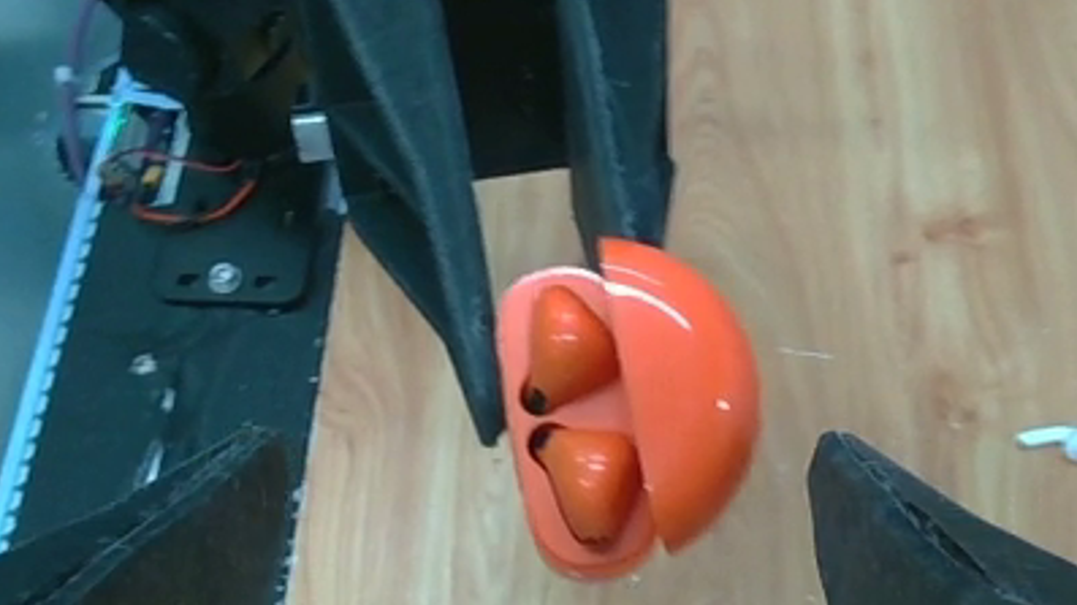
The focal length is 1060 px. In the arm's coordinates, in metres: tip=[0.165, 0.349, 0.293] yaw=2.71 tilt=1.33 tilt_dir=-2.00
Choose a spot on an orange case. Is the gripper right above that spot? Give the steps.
Orange case: pixel (687, 394)
Spot straight below the gripper: (547, 473)
Offset right in the image ≈ 0.019 m
Offset up in the image ≈ 0.006 m
Image right, in the arm's axes = (cos(yaw), sin(yaw)) = (cos(2.71), sin(2.71)) = (-0.908, 0.418)
Image up, in the arm's axes = (-sin(yaw), cos(yaw)) = (-0.418, -0.908)
Move = offset right × image right + offset up × image up = 0.019 × (-0.908, 0.418) + 0.006 × (-0.418, -0.908) = (-0.020, 0.002) m
New position = tip + move = (0.165, 0.349) + (-0.020, 0.002) = (0.145, 0.351) m
Distance to move = √((-0.020)² + 0.002²) = 0.02010 m
Lined up (within 0.02 m)? 0.02010 ≥ 0.02, so no
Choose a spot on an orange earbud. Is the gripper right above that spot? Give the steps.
Orange earbud: pixel (573, 354)
Spot straight below the gripper: (547, 473)
Offset right in the image ≈ 0.004 m
Offset up in the image ≈ 0.016 m
Image right, in the arm's axes = (cos(yaw), sin(yaw)) = (cos(2.71), sin(2.71)) = (-0.908, 0.418)
Image up, in the arm's axes = (-sin(yaw), cos(yaw)) = (-0.418, -0.908)
Move = offset right × image right + offset up × image up = 0.004 × (-0.908, 0.418) + 0.016 × (-0.418, -0.908) = (-0.010, -0.013) m
New position = tip + move = (0.165, 0.349) + (-0.010, -0.013) = (0.155, 0.336) m
Distance to move = √((-0.010)² + (-0.013)²) = 0.016 m
Lined up (within 0.02 m)? 0.016 < 0.02, so yes
